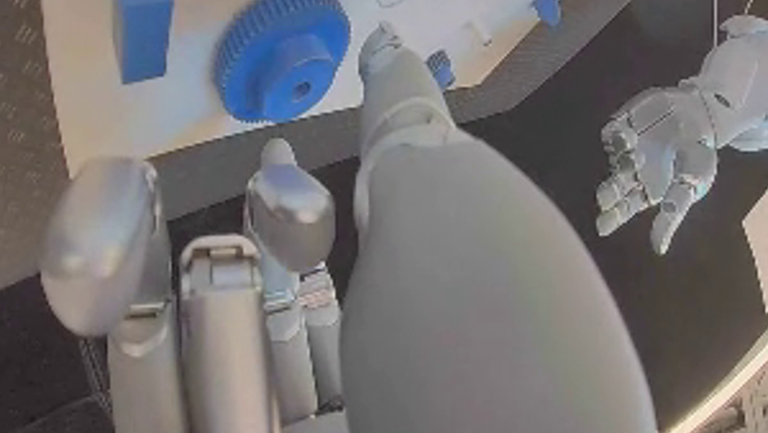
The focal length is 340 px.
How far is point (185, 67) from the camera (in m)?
0.12
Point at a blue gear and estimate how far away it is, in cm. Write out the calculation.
Position in the image: (280, 57)
Endpoints: (226, 111), (336, 0)
Size in pixels = sqrt((336 - 226)^2 + (111 - 0)^2) = 156 px
Real size: about 5.6 cm
Distance = focal length * real size / size in pixels = 340 * 5.6 / 156 = 12.2 cm
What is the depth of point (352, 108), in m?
0.25
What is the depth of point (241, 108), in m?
0.13
